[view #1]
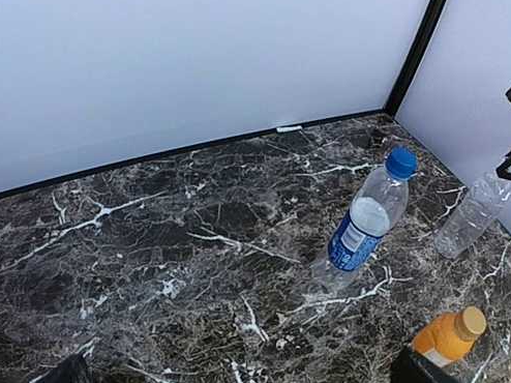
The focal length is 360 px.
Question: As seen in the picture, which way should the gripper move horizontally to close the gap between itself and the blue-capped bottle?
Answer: Right.

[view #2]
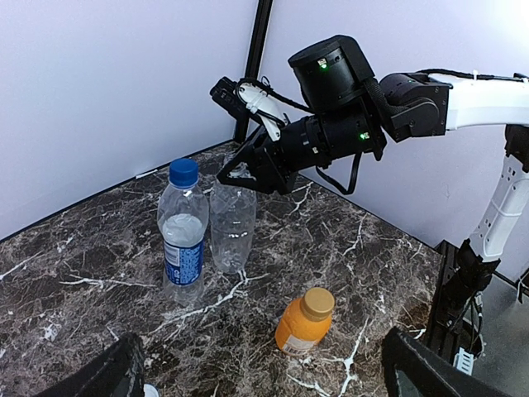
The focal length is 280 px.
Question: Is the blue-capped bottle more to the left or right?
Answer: Left.

